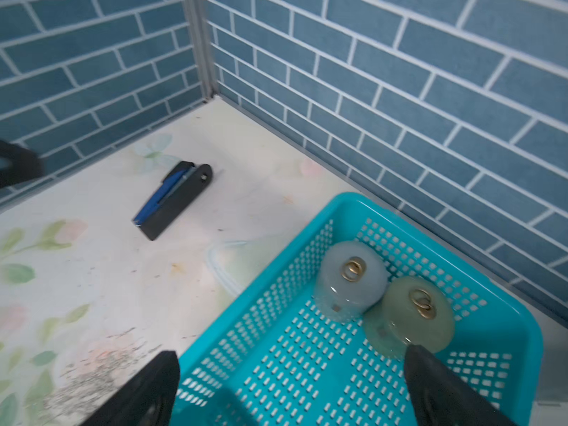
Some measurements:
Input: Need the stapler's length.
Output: 148 millimeters
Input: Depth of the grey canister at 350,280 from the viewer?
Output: 287 millimeters
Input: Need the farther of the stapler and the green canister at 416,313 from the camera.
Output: the stapler
